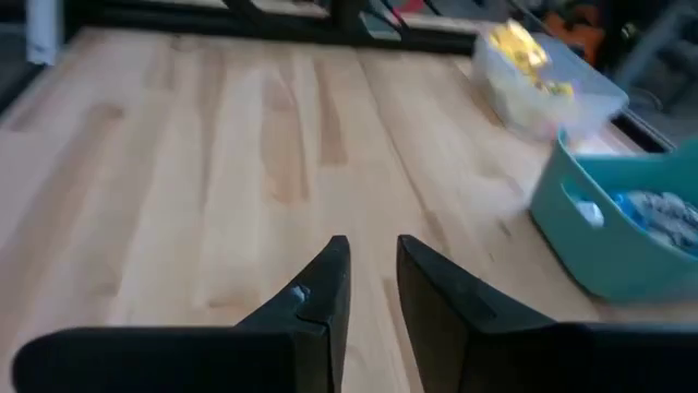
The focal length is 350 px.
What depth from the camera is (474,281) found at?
0.246 ft

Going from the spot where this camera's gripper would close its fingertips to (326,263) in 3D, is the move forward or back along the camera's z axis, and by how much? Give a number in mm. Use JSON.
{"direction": "back", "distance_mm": 25}

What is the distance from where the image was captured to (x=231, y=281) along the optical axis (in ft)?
0.799

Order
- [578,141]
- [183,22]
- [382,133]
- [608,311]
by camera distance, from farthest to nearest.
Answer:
[183,22] > [578,141] > [382,133] > [608,311]

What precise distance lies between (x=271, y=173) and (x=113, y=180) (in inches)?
5.04

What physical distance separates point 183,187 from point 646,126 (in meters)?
0.573

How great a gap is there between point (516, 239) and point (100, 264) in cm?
32.4

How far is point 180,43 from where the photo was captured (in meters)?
0.488

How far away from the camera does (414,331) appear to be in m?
0.088

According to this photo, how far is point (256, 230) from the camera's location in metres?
0.278

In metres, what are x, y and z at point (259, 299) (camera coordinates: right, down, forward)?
(-0.059, 0.069, 0.237)

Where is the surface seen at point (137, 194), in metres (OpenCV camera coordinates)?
(-0.169, -0.001, 0.285)

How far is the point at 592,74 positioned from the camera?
1.491ft

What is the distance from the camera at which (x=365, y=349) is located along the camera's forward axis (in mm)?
224

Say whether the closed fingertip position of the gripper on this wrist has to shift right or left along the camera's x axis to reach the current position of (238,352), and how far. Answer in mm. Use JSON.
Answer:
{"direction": "left", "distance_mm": 22}

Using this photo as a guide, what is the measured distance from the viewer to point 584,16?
2.493m

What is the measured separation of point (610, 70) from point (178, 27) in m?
3.210

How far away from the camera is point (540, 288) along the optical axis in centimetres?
27.9

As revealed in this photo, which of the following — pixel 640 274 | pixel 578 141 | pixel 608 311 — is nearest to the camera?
pixel 640 274

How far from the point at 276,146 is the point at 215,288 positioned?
0.533 ft

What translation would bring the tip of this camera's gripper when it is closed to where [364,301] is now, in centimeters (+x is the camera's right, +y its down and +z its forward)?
(0.1, 5.5, 13.9)

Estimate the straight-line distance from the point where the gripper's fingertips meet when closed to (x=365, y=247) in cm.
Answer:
17.5

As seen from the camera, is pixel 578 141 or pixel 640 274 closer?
pixel 640 274

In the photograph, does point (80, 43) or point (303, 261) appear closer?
point (303, 261)

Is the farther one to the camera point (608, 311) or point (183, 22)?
point (183, 22)

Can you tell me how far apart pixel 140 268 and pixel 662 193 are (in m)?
0.474

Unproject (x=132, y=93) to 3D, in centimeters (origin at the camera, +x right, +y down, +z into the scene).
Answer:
(-23.4, -11.2, 38.5)
